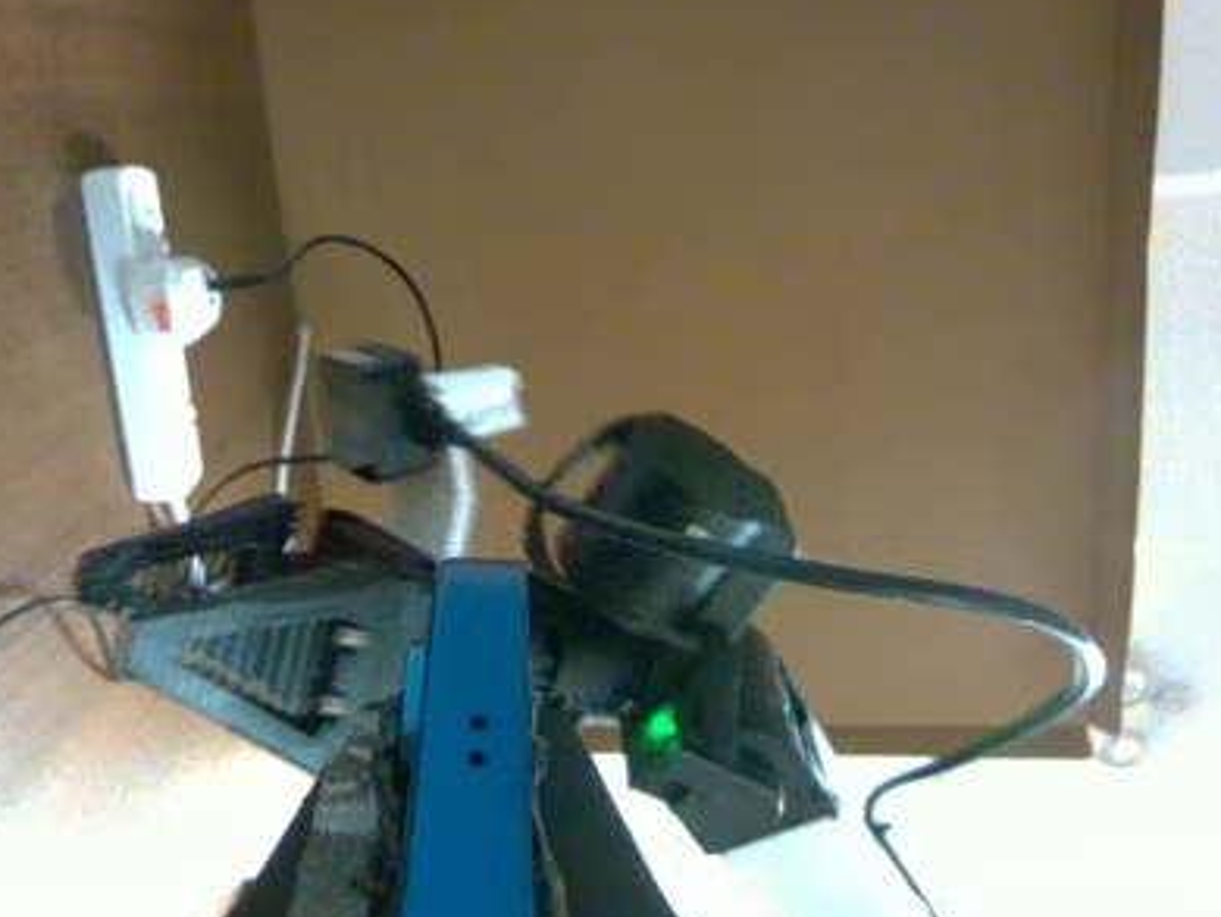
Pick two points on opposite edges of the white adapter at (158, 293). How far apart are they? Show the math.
Physical size ≈ 20.6 cm
Edges: (137, 168), (191, 489)
Size in the image = sqrt((191 - 137)^2 + (489 - 168)^2) = 326 px
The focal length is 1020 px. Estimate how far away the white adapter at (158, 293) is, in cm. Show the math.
Distance = focal length * physical size / size in the image = 1020 * 20.6 / 326 = 64.5 cm
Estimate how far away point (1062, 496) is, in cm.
95.1
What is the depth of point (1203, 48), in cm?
181.1
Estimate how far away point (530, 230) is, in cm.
95.7
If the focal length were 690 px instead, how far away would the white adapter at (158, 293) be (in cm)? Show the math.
Distance = focal length * physical size / size in the image = 690 * 20.6 / 326 = 43.6 cm
